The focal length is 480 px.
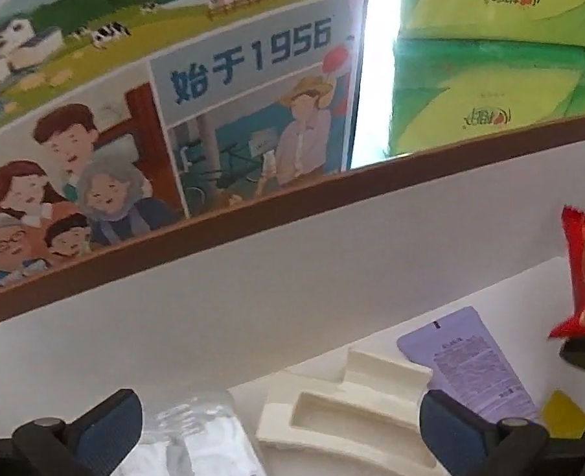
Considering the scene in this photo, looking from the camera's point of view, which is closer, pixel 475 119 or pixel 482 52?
pixel 482 52

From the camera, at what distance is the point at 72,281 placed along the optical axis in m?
0.121

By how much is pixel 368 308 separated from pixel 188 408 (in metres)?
0.086

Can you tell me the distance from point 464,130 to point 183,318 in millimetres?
217

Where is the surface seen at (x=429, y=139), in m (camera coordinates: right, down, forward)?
(0.084, -0.061, 0.286)

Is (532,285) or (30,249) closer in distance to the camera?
(30,249)

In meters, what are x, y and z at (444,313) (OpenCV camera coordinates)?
(0.076, 0.037, 0.231)

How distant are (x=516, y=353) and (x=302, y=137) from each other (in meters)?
0.153

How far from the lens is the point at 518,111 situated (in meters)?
0.277

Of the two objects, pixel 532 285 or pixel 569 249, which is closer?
pixel 569 249

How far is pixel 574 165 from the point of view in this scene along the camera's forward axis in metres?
0.173

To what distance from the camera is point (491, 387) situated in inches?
7.75

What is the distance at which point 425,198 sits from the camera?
5.98 inches

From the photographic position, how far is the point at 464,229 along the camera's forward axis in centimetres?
17.7

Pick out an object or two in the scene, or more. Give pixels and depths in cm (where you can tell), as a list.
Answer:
- cream plastic insert [344,423]: 17.9 cm
- clear plastic wrapper [201,462]
- blue milk carton box [65,60]: 13.6 cm
- purple sachet [480,371]: 20.3 cm

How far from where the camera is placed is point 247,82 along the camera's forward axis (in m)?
0.191

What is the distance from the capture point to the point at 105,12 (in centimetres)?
13.3

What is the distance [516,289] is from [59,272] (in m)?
0.221
